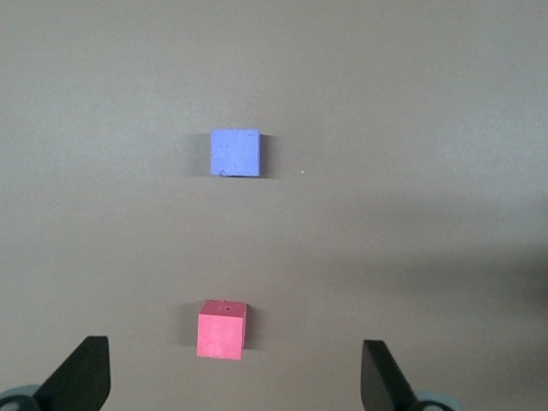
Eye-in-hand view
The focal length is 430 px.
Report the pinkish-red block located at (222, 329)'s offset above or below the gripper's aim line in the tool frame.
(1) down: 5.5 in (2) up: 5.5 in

1

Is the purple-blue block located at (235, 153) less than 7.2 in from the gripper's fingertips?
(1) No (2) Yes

1

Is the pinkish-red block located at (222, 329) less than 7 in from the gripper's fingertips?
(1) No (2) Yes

1

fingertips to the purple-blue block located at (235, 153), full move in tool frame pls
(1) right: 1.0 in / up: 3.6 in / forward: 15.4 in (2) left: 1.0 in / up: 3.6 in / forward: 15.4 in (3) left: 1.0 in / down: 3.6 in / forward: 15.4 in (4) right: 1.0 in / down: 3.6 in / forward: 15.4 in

2

